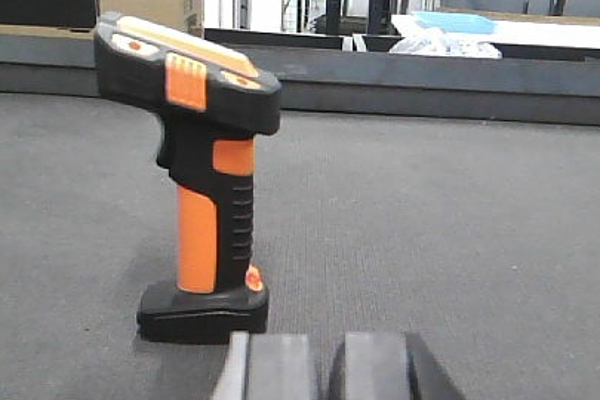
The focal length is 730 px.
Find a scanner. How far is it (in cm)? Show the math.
Location: (200, 197)
Endpoints: (187, 34), (187, 338)
Apparent size = 338 − 34 = 304 px
Actual size ≈ 17.6 cm
Depth = focal length × actual size ÷ apparent size = 730 × 17.6 ÷ 304 = 42.3 cm
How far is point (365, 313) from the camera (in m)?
0.481
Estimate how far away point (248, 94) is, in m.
0.391
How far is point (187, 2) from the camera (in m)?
1.038
